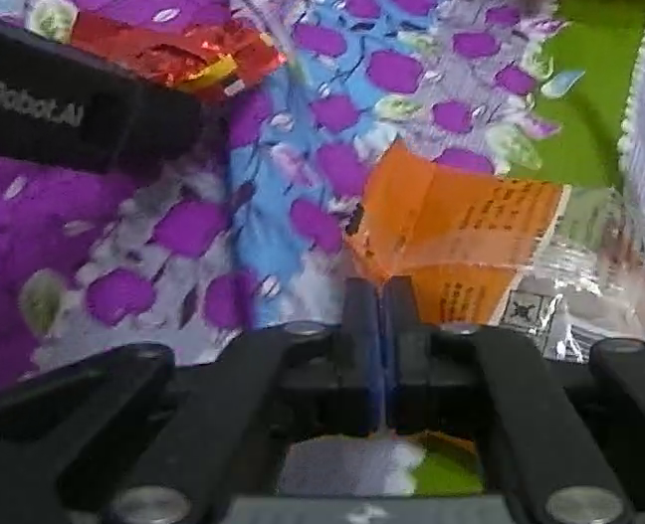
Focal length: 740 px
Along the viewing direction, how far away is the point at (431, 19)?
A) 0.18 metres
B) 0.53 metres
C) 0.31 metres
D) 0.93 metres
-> C) 0.31 metres
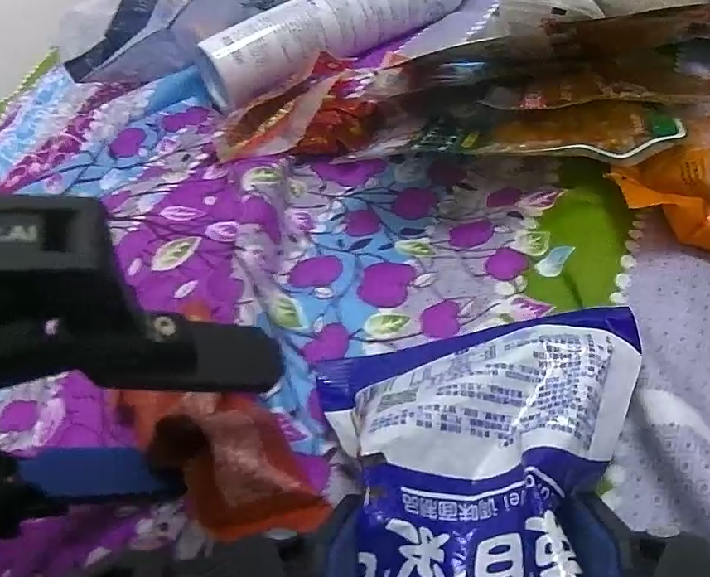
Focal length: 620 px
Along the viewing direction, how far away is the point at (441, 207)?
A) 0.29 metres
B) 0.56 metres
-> A) 0.29 metres
